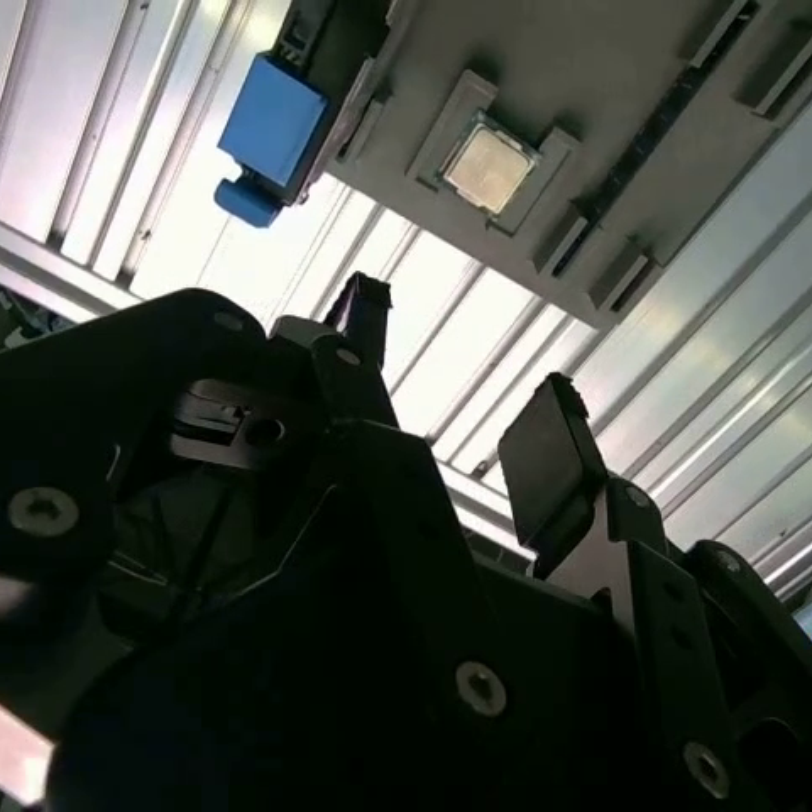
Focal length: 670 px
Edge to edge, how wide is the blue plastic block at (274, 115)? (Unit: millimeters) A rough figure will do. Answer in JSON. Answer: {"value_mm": 20}
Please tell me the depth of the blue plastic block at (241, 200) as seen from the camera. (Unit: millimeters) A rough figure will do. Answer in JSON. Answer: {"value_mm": 180}
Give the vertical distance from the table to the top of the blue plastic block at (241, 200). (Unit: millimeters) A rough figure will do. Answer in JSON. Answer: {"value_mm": 166}
